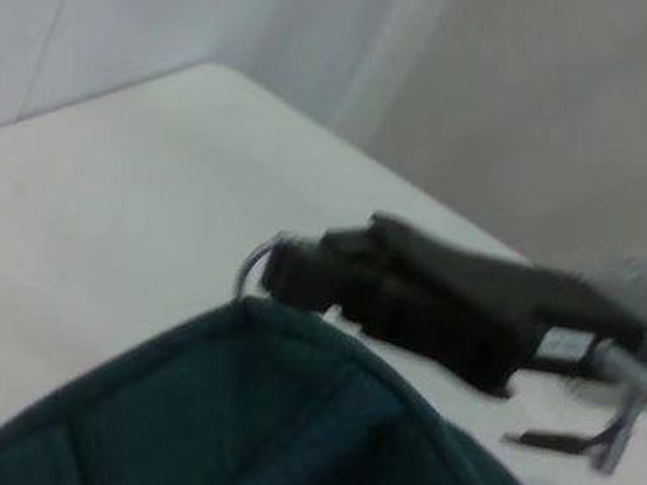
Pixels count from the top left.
viewer distance to the point at (505,150): 6 ft
the point at (188,247) depth value: 2 ft
measured depth of the point at (557,259): 6 ft
range to the point at (630,49): 5 ft
the point at (400,212) z distance from camera: 3 ft
point-to-point distance the point at (505,150)–the point at (39,376): 4 ft
closer one (the point at (621,115), the point at (39,376)): The point at (39,376)
the point at (188,247) / the point at (557,259) distance: 4 ft
